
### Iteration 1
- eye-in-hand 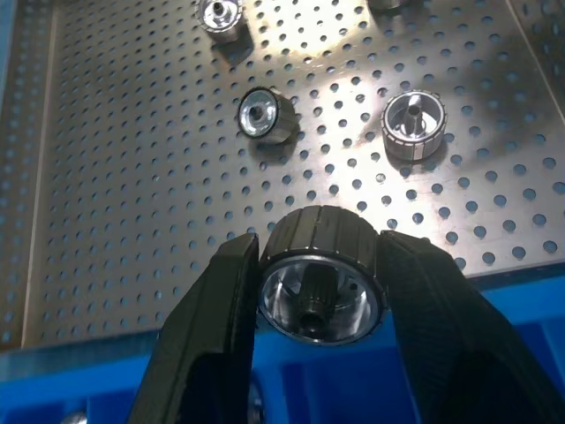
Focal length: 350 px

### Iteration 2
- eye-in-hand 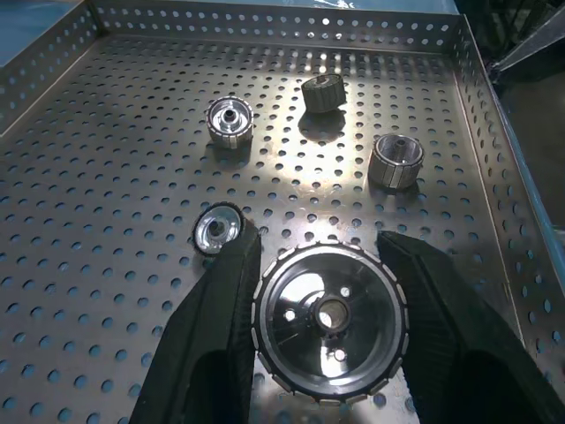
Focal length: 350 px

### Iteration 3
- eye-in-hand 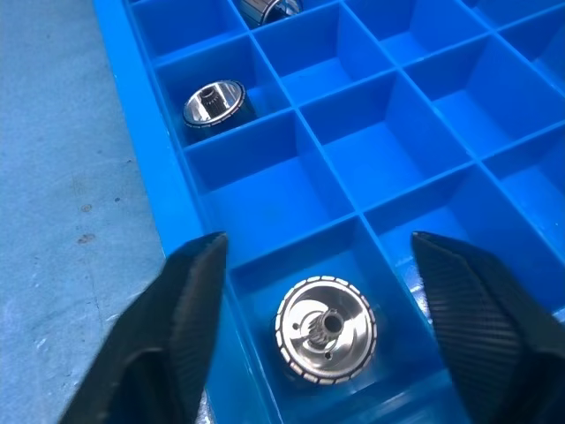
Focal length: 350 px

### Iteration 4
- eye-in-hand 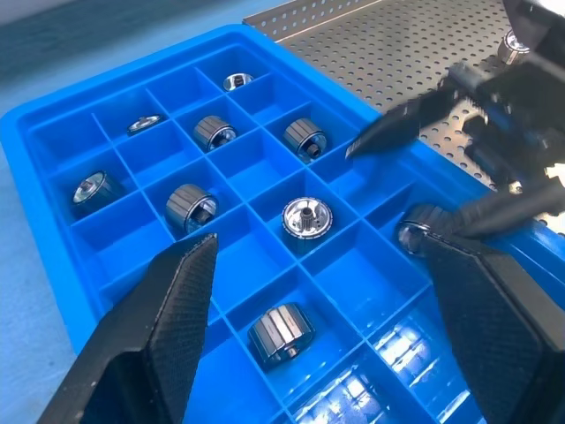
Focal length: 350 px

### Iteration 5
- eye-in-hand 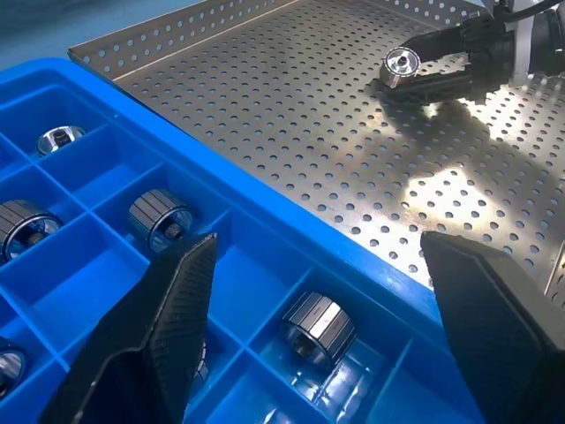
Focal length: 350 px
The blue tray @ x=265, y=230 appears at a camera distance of 178 mm.
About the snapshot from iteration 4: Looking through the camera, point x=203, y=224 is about 238 mm away.
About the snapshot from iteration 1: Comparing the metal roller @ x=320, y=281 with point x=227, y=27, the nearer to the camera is the metal roller @ x=320, y=281.
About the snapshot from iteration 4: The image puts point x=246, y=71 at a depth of 335 mm.
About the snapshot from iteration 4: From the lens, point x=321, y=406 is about 182 mm away.
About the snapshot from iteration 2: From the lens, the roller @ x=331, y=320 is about 81 mm away.
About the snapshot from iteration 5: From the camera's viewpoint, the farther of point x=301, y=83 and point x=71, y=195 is point x=301, y=83.
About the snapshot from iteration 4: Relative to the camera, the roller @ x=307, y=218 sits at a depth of 227 mm.
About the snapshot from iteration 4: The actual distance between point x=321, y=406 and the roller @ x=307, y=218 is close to 110 mm.
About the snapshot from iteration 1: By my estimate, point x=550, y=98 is 201 mm from the camera.
